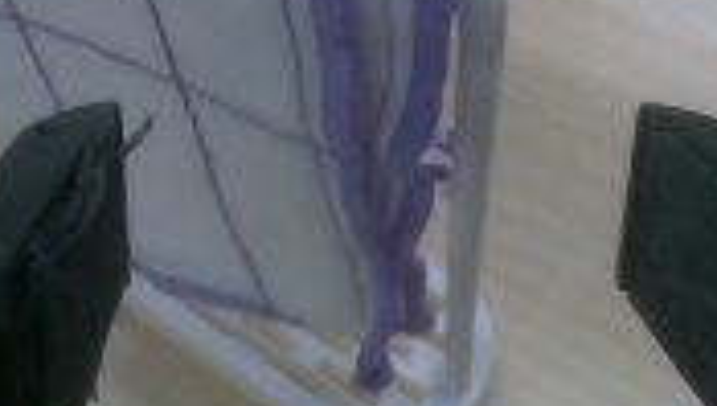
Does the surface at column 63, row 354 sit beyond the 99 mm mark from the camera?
No

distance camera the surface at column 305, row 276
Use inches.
8.6 in

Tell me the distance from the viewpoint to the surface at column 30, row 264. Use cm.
7.0 cm

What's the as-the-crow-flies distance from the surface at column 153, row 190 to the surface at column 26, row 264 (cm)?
15.5 cm

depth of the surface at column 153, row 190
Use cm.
22.2 cm

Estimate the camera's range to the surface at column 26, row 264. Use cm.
7.0 cm

